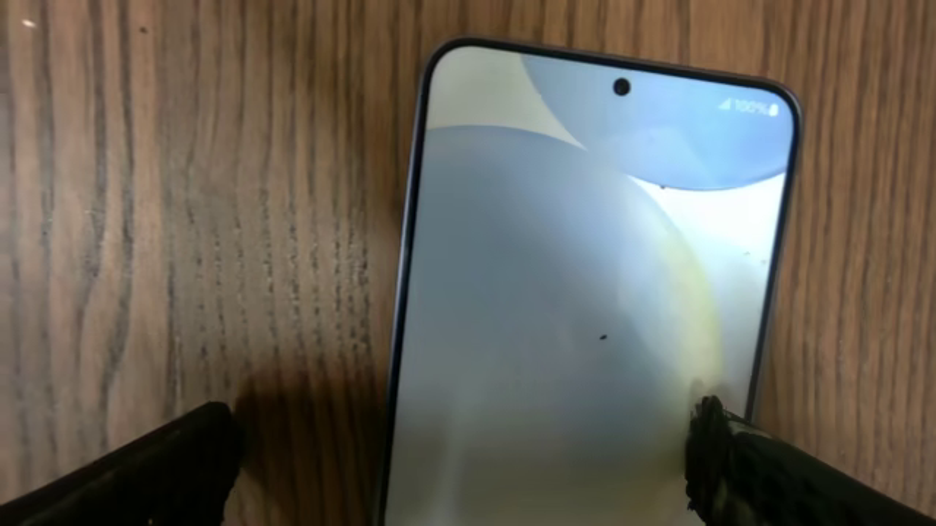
Question: What's the distance between the gripper's fingertips and the phone in cm? Leave out the unit.
Answer: 3.9

